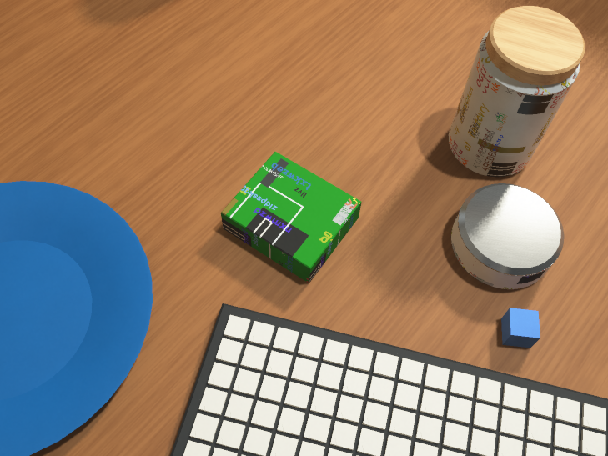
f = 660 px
Prompt: Taking depth into account, what's the distance between the jar at <515, 89> and the cube at <520, 328>?
Response: Close to 17.9cm.

Prompt: Taking depth into account, what's the distance between the box at <291, 216> and the point at <108, 353>?
Response: Close to 17.4cm.

Prompt: Taking depth into account, what's the distance between the can at <506, 236> and the point at <392, 391>?
Response: Close to 15.3cm.

